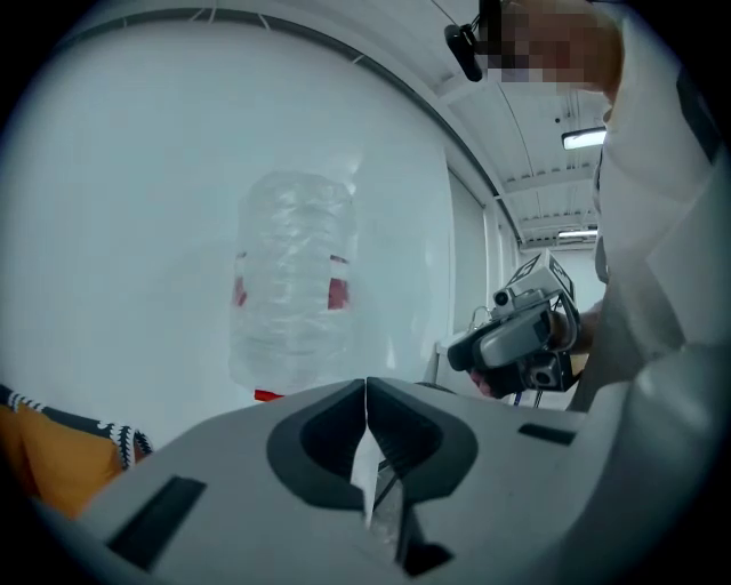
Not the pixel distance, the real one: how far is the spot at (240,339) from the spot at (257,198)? 24.6 cm
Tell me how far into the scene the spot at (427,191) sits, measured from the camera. 100.5 cm
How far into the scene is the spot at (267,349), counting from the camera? 25.9 cm
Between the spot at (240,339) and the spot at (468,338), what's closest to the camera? the spot at (468,338)
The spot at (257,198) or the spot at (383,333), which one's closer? the spot at (257,198)
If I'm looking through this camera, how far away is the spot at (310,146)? 55.7 cm
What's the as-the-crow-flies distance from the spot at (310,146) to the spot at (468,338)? 82.0 cm
